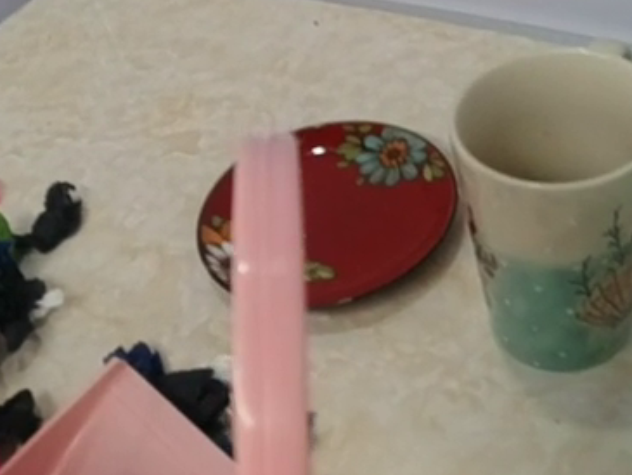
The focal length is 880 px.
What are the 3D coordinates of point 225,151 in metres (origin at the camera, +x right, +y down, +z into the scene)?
(-0.063, -0.061, 0.619)

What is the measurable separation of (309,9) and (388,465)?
1.432ft

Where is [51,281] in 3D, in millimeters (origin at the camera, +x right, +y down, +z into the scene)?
(-174, 29, 565)

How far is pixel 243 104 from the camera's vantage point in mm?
654

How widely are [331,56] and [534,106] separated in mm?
294

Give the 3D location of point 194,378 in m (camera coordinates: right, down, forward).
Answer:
(-0.063, 0.073, 0.452)

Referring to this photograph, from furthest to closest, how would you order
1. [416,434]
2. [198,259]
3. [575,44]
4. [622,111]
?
[575,44], [198,259], [416,434], [622,111]

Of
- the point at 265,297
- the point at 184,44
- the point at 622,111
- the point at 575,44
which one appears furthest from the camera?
the point at 184,44

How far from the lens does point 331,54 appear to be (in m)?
0.68

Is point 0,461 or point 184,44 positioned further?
point 184,44

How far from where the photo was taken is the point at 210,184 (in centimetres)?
59.7

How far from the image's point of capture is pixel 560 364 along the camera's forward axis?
430mm

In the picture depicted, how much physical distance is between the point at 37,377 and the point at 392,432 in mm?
218

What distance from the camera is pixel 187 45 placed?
0.73 m

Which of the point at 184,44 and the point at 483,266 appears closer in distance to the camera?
the point at 483,266

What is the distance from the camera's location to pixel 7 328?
1.668ft

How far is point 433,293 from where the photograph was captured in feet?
1.60

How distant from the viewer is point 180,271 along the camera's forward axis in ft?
1.78

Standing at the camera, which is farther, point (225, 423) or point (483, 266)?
point (225, 423)

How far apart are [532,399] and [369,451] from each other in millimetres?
85

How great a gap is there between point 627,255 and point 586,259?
24 mm

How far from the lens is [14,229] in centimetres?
61.2

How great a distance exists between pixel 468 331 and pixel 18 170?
383 mm
